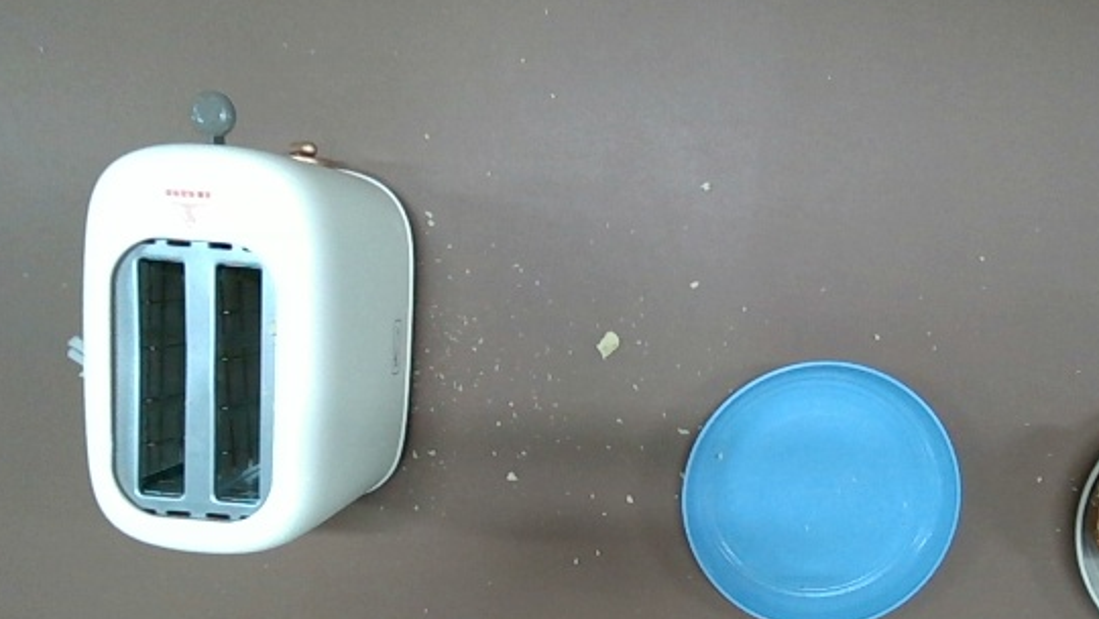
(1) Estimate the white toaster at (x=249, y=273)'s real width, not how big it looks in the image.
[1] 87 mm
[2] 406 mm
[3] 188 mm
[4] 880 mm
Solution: [3]
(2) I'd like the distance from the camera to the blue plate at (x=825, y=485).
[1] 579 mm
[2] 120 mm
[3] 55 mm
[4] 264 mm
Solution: [1]
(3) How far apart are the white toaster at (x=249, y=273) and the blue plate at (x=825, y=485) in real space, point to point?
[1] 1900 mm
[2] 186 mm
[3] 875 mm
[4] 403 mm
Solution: [4]
